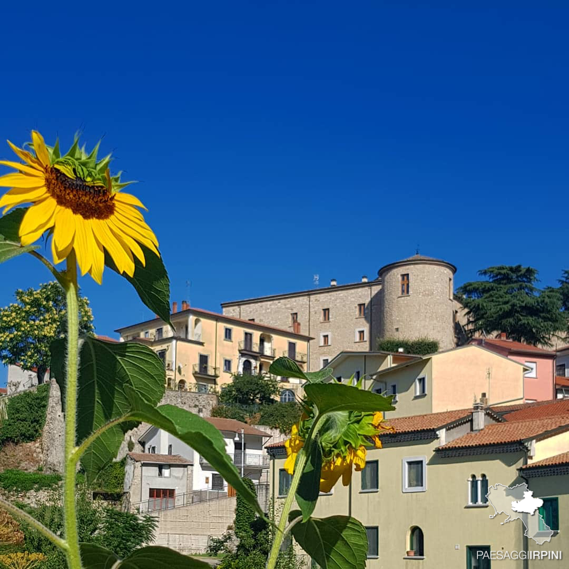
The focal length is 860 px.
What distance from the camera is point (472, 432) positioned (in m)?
30.6

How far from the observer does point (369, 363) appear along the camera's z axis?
51438mm

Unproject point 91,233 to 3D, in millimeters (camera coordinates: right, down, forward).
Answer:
(-261, -70, 1169)

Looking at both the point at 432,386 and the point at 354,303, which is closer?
the point at 432,386

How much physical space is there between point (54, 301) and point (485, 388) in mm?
26291

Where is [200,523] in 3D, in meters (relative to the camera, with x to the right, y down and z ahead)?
(-4.21, 12.04, 43.47)

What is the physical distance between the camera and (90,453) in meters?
1.42

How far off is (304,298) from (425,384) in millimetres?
35465

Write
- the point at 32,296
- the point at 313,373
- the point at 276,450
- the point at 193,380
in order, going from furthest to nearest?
1. the point at 193,380
2. the point at 32,296
3. the point at 276,450
4. the point at 313,373

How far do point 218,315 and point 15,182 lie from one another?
68.8m

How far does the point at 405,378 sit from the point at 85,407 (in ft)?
145

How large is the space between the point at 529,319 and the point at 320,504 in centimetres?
3846

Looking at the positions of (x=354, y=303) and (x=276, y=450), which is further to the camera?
(x=354, y=303)

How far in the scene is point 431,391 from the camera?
4294cm

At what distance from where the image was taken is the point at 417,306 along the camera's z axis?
2689 inches

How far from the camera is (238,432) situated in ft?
166

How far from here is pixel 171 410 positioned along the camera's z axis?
3.50 ft

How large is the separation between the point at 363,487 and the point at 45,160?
107 feet

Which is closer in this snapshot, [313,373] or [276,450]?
[313,373]

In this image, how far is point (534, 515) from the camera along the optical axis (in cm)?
2667

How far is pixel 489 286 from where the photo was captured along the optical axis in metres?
70.3

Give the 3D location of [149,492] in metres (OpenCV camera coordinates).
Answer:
(-7.42, 11.45, 47.41)

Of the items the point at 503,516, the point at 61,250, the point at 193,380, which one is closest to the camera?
the point at 61,250
